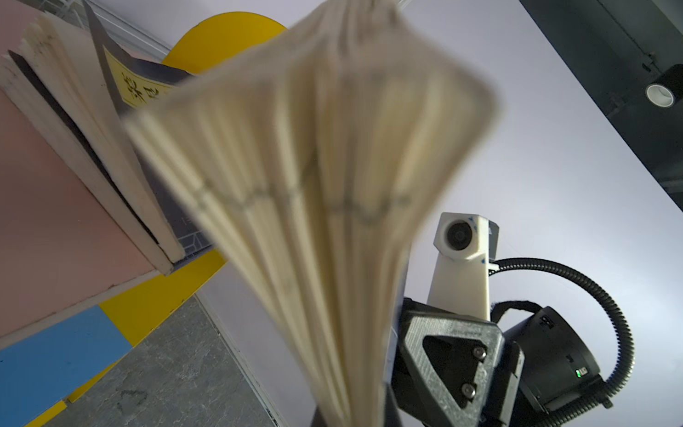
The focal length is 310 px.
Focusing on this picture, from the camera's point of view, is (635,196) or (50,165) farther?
(635,196)

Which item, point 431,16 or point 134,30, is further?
point 431,16

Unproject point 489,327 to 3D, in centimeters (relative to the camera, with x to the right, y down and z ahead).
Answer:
(8.7, 6.3, 17.7)

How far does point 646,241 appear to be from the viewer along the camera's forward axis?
573 millimetres

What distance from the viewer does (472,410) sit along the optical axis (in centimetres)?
16.3

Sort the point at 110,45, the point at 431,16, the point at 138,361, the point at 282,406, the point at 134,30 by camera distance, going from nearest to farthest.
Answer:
the point at 110,45, the point at 134,30, the point at 138,361, the point at 431,16, the point at 282,406

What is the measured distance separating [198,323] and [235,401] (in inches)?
7.13

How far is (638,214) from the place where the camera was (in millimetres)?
575

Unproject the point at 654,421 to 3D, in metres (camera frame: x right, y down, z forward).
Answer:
(0.606, 0.378, 0.569)

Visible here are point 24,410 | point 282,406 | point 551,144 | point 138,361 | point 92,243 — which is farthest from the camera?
point 282,406

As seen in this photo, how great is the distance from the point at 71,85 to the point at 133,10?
304 millimetres

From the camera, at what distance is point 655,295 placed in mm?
570

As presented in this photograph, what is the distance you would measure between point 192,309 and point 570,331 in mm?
724

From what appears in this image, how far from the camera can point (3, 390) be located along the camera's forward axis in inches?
11.51

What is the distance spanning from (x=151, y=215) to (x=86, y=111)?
5.9 cm

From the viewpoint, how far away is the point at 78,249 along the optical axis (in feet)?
0.476

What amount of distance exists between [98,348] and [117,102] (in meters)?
0.341

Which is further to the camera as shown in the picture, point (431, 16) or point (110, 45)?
point (431, 16)

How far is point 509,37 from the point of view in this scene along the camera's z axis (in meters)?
0.619

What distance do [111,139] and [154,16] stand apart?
33.7cm

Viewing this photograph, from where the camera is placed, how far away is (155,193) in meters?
0.170

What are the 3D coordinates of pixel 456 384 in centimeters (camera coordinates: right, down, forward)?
(6.5, 9.1, 17.0)

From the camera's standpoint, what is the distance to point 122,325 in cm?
40.8
